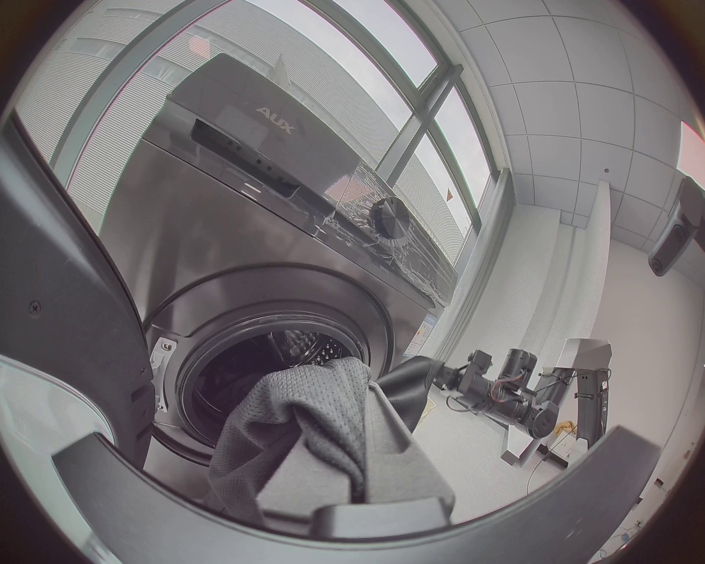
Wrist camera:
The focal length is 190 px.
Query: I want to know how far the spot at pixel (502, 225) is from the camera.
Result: About 198.6 centimeters.
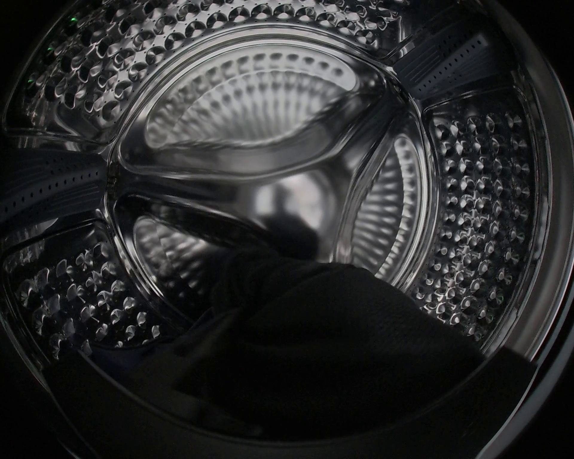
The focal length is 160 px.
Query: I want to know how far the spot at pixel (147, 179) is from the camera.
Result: About 13.5 centimeters.
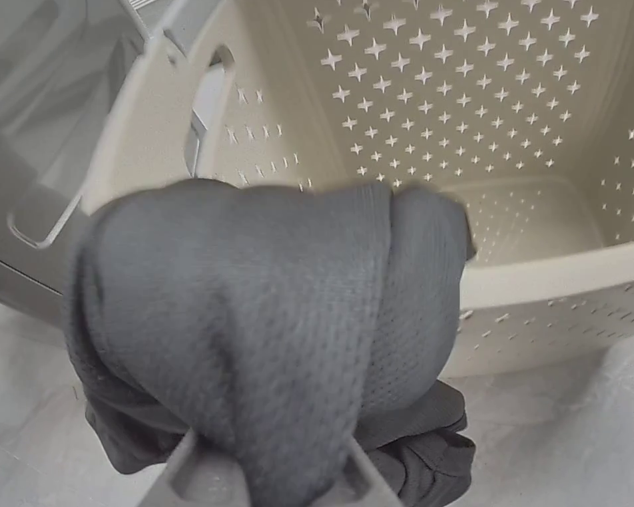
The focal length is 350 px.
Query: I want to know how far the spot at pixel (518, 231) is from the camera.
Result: About 40.1 centimeters.
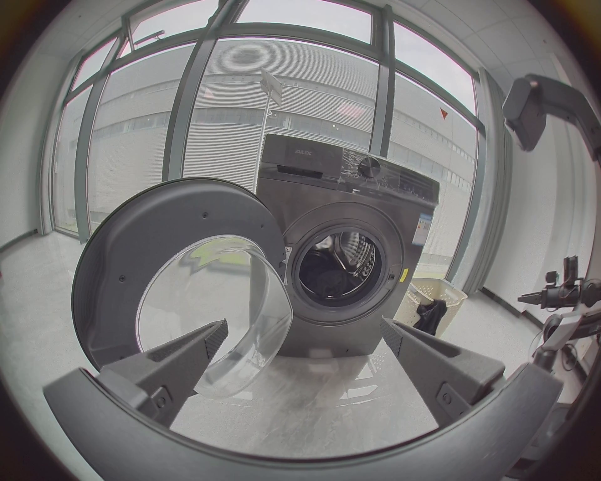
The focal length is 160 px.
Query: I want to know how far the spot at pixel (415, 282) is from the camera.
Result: About 83.7 centimeters.
